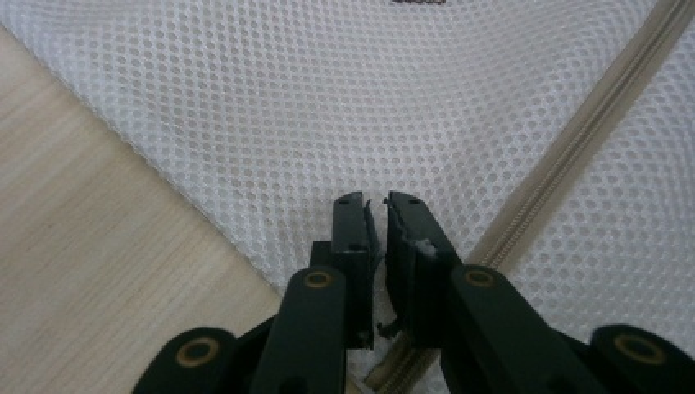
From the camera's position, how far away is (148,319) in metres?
0.113

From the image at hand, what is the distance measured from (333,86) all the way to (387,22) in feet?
0.146

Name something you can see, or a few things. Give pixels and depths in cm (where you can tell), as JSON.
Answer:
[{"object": "zipper", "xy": [558, 164], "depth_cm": 11.7}, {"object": "mesh", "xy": [328, 99]}]

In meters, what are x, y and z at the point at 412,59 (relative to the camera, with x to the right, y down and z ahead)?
(0.026, -0.055, 0.143)

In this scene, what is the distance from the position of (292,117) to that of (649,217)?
0.389ft

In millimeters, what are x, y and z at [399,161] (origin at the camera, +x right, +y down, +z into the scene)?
(17, -12, 117)

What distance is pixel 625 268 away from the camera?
0.106m

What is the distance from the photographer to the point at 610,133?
121 mm

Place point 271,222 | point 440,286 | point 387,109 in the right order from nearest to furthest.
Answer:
point 440,286, point 271,222, point 387,109

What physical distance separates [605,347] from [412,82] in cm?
10.6

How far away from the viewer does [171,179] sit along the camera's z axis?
100 millimetres

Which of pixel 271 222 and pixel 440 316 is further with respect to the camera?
pixel 271 222

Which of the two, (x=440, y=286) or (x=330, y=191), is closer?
(x=440, y=286)

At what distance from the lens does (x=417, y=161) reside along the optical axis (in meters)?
0.118

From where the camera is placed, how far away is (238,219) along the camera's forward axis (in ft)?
0.328

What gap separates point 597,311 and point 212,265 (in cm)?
11.1

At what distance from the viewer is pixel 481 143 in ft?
0.396

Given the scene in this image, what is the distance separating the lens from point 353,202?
9.7 cm
